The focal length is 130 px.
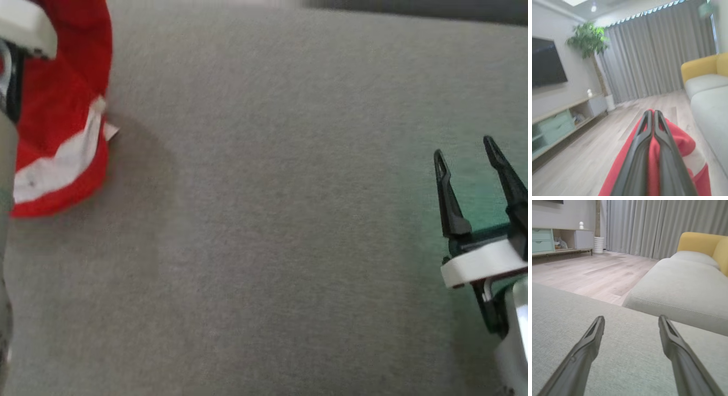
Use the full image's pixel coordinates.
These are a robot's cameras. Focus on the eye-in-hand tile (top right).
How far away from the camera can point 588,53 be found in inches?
124.03

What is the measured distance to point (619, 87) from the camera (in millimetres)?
3879

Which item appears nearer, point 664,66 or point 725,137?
point 725,137

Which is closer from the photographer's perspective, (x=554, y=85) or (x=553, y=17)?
(x=554, y=85)

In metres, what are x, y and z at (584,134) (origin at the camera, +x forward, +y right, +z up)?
(2.210, -0.707, -0.575)

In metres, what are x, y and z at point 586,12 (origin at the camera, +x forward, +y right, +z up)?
(3.310, -0.989, 1.987)

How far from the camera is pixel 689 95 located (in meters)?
1.889

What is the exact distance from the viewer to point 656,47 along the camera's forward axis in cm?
336.9

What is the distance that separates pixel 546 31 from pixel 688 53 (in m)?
2.906

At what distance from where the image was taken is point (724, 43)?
2430 millimetres

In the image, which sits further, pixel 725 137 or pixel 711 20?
pixel 711 20

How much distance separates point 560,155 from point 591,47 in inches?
88.71

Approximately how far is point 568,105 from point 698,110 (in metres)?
2.023

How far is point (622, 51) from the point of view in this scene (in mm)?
3649

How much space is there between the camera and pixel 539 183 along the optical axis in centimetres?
128.5

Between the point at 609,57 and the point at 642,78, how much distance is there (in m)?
1.034

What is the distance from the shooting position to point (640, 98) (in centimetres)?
367.0

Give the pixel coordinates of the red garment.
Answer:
(679, 141)
